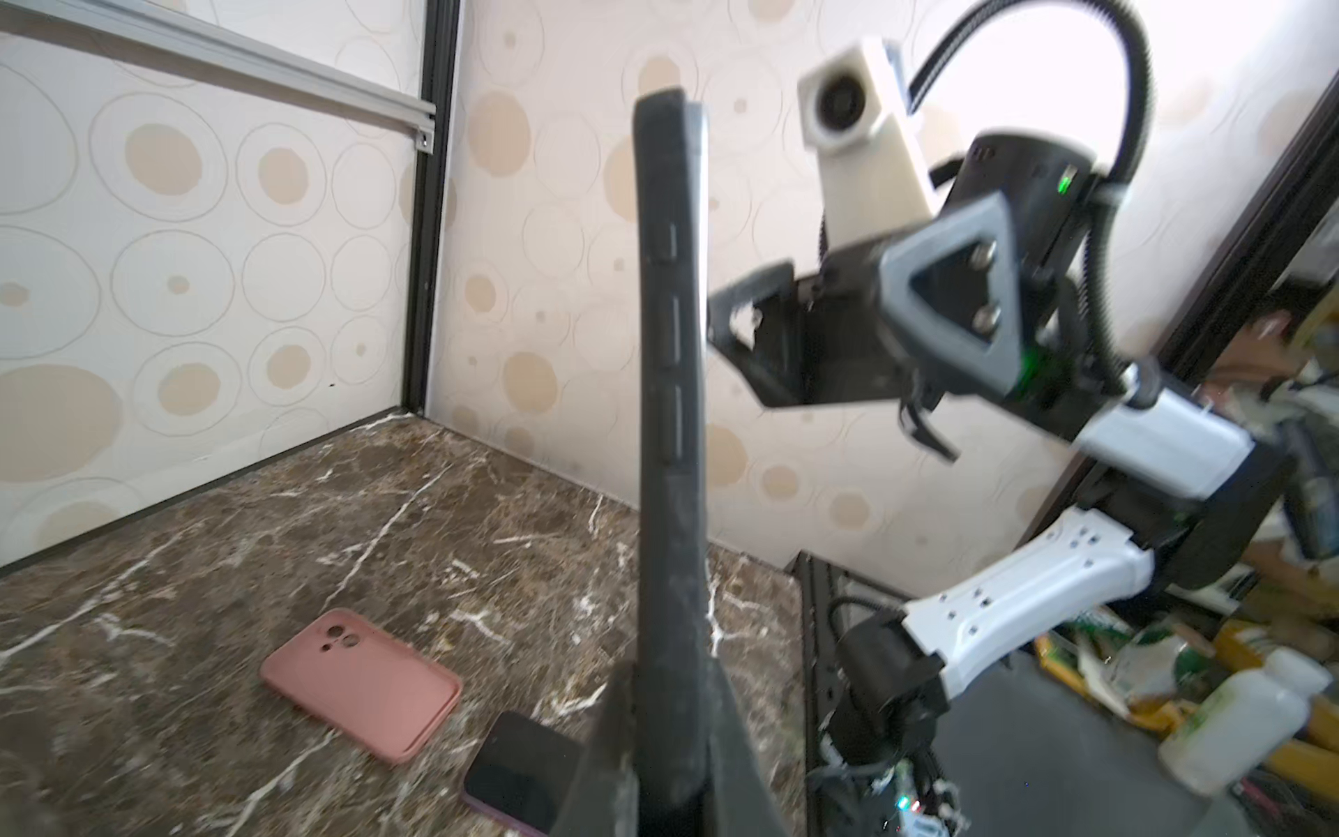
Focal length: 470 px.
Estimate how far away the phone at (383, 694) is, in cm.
42.2
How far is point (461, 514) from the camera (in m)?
0.616
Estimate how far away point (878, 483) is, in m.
0.703
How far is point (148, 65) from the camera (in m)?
0.410
